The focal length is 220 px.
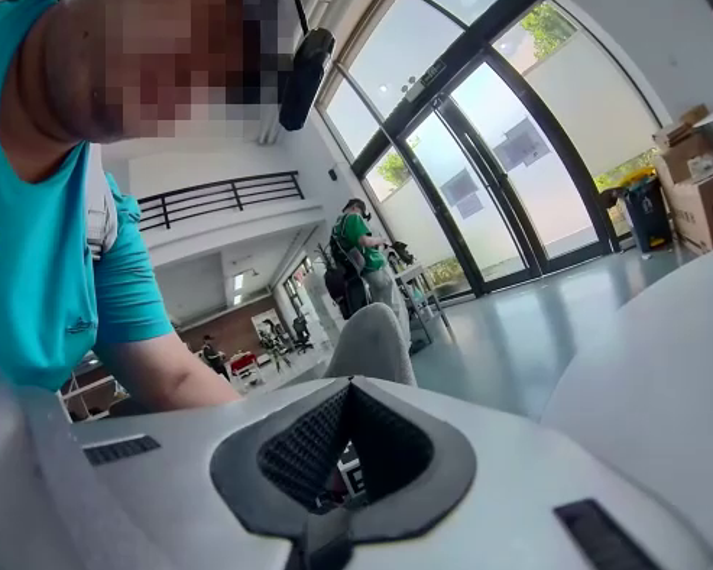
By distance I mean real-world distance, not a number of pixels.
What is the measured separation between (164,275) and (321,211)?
3289 mm

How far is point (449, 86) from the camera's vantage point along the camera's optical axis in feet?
5.89

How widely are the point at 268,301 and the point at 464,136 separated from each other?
268.90 inches

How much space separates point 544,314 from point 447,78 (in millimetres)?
2567

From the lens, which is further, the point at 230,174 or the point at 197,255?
the point at 230,174

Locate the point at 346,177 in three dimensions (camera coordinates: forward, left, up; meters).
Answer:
(3.222, 0.157, 1.704)

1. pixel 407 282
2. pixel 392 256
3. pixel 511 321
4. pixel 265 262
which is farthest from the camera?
pixel 265 262

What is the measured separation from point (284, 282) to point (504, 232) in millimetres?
5973

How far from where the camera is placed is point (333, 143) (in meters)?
3.28

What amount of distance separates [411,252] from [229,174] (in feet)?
11.70

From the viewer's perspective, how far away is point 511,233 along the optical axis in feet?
6.63

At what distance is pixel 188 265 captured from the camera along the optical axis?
3.54 m

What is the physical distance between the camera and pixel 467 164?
6.860 feet

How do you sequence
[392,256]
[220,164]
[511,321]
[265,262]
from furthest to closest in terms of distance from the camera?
[265,262] > [220,164] > [392,256] > [511,321]

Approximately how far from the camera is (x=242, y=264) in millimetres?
4661

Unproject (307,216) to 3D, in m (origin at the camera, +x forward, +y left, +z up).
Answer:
(3.862, 0.909, 1.266)

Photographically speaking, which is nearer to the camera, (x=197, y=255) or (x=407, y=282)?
(x=407, y=282)

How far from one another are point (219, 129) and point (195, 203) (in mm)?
1957

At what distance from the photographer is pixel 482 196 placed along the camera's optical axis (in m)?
2.13

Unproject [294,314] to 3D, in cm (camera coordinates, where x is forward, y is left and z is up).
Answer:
(657.1, 190.4, -92.3)

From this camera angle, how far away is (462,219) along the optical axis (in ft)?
7.94

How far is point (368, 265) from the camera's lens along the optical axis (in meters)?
1.92

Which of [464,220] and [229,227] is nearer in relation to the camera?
[464,220]
